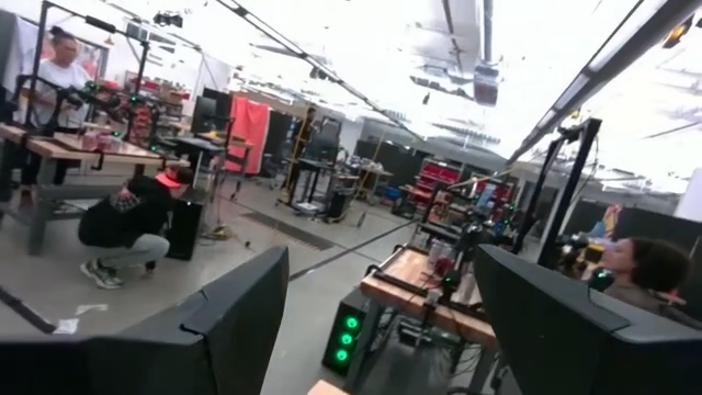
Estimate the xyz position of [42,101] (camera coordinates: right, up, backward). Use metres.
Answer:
(-2.654, 0.845, -3.000)

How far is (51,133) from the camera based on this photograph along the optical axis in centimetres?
303.9

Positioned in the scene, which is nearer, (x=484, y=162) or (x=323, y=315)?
(x=323, y=315)

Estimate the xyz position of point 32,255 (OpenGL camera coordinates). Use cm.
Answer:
(-247.4, -42.0, -271.1)

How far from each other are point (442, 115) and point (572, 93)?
2.825 m

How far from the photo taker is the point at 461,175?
549.2 cm

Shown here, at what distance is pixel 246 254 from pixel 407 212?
297.2 centimetres

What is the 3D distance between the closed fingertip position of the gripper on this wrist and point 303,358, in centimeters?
261.2

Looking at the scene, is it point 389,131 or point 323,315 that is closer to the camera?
point 323,315

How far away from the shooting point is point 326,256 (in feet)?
14.939

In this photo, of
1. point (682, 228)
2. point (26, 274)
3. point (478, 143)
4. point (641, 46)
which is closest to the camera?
point (641, 46)

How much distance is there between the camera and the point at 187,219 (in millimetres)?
3444

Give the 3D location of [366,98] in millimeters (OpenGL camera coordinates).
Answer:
(219, 1656, -5754)

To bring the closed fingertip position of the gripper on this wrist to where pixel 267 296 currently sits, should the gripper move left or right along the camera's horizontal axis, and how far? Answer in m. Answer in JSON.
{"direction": "left", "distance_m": 0.031}

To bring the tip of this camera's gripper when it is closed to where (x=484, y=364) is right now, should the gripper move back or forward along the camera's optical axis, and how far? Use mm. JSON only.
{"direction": "forward", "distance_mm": 1567}

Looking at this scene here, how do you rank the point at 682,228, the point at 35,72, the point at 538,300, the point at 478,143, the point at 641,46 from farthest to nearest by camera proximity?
the point at 478,143
the point at 682,228
the point at 35,72
the point at 641,46
the point at 538,300

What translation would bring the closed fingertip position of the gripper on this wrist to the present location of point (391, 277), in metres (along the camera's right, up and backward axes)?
(0.195, -0.398, -1.832)

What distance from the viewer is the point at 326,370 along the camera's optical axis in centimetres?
240.8

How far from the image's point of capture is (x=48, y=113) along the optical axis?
3.045 metres

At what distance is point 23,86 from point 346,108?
13.173 feet

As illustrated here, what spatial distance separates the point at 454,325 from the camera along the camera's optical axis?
1.648m

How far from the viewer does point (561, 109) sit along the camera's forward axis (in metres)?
3.073

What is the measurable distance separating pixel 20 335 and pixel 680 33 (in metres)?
4.730

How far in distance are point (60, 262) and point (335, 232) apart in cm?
349.6

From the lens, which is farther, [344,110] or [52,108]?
[344,110]

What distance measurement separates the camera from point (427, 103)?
558.9 cm

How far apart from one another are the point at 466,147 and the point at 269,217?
3227mm
